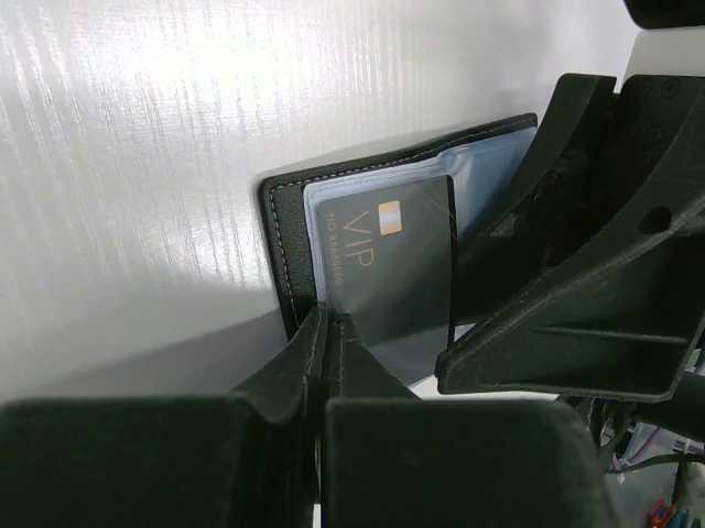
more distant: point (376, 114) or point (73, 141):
Point (376, 114).
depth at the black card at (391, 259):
15cm.
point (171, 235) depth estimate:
11cm.
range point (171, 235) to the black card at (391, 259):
7cm.
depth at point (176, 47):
11cm.
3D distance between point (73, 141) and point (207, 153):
3cm.
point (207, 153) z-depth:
12cm.
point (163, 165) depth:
11cm.
